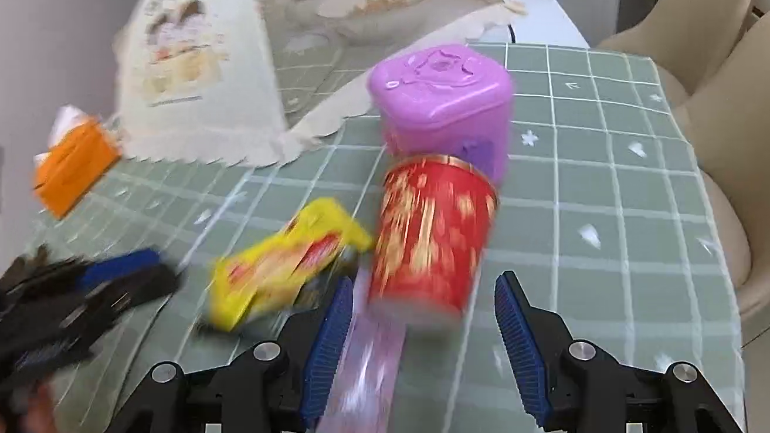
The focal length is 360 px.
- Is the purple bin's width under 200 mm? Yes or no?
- Yes
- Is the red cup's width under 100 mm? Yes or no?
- Yes
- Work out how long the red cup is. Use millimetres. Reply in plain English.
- I'd put the red cup at 95 mm.
